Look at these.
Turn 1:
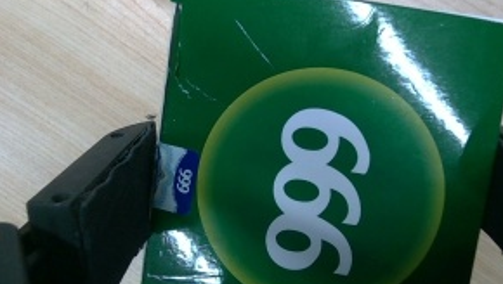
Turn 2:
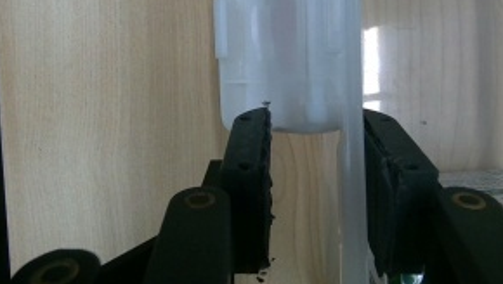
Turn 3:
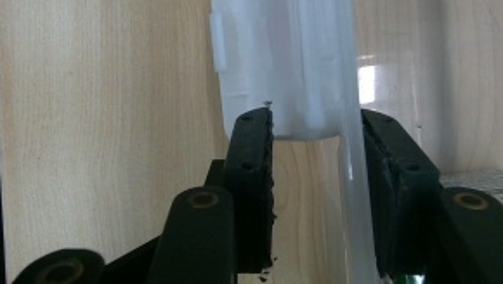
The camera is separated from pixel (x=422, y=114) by 17.5 cm.
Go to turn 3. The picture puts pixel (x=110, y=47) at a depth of 18.1 cm.
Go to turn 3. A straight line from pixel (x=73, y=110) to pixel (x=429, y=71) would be 17.1 cm long.
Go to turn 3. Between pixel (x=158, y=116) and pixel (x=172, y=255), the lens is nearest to pixel (x=172, y=255).
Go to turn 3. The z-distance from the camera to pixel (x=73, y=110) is 18.5 cm.
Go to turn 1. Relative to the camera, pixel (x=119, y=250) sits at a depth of 7.5 cm.
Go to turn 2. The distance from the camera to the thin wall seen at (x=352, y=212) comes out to 8.6 cm.
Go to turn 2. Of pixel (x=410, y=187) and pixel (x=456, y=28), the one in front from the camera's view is pixel (x=410, y=187).
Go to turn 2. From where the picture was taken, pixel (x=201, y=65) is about 17.9 cm away.
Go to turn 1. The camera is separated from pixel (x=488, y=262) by 15.3 cm.
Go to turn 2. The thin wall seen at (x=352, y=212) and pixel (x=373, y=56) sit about 10.8 cm from each other.
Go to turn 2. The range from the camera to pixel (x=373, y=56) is 17.1 cm.
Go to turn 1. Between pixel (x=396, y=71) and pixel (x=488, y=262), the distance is 12.8 cm.
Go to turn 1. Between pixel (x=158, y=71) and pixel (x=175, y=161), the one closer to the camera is pixel (x=175, y=161).
